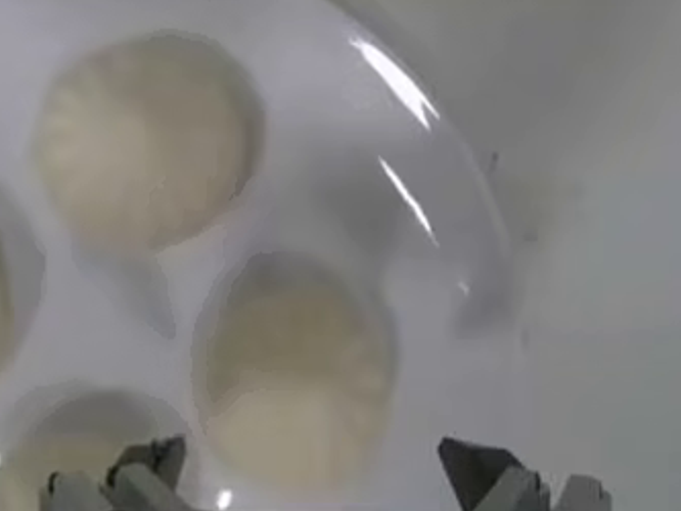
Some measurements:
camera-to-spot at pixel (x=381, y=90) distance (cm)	28.9
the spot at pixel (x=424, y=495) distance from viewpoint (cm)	29.0
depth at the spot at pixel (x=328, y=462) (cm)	27.9
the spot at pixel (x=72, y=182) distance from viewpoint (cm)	25.8
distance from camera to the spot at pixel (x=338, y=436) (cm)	28.1
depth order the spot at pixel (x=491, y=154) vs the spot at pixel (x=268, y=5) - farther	spot at pixel (x=491, y=154)
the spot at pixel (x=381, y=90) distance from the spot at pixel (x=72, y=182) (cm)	13.3
